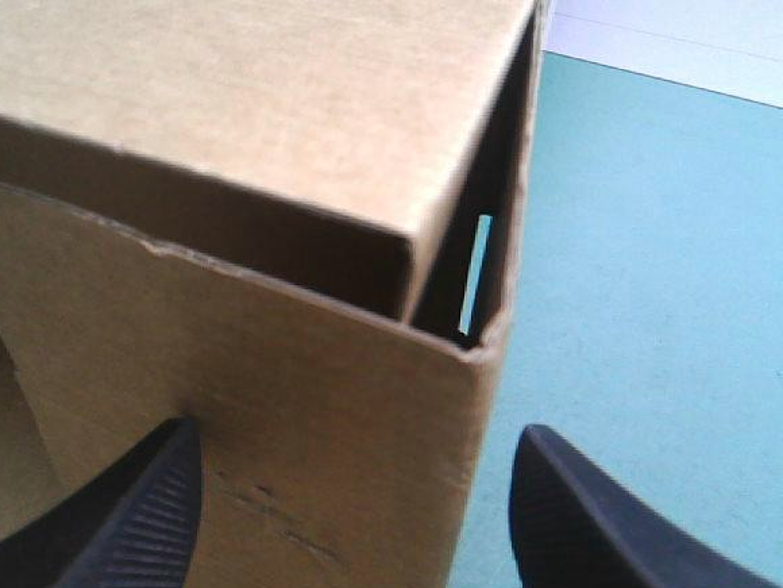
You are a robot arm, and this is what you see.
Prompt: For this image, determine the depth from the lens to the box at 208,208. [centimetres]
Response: In this image, the depth of the box at 208,208 is roughly 10.0 cm.

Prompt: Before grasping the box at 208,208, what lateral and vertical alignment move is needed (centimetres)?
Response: To line the gripper up with the box at 208,208, it should move 2.2 cm left and 5.0 cm up.

